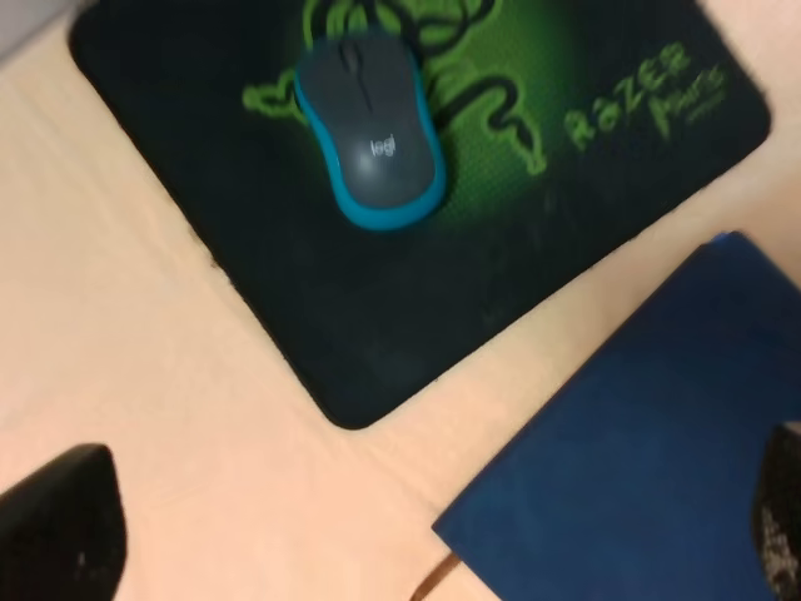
Length of the teal-and-grey mouse (longest side)? Tell me briefly.

About 9.1 cm, I think.

Do you know how wide the teal-and-grey mouse is? Tell me briefly.

Around 5.2 cm across.

Estimate depth: the navy notebook. Tell me briefly.

Estimated at 37.2 cm.

